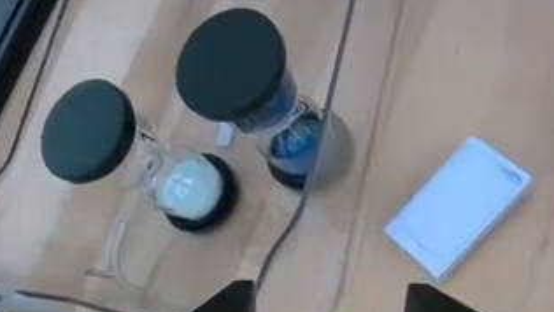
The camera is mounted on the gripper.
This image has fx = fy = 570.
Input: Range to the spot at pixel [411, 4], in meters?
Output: About 0.325m.
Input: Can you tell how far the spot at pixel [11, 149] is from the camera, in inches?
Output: Its depth is about 16.2in.
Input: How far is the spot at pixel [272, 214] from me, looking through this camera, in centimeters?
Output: Estimated at 31.0cm.
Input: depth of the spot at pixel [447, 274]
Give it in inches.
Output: 10.0in, roughly.
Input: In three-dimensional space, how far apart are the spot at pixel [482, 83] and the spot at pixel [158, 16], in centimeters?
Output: I'd say 22.2cm.
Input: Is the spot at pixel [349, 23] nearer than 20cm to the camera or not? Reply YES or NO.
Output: NO
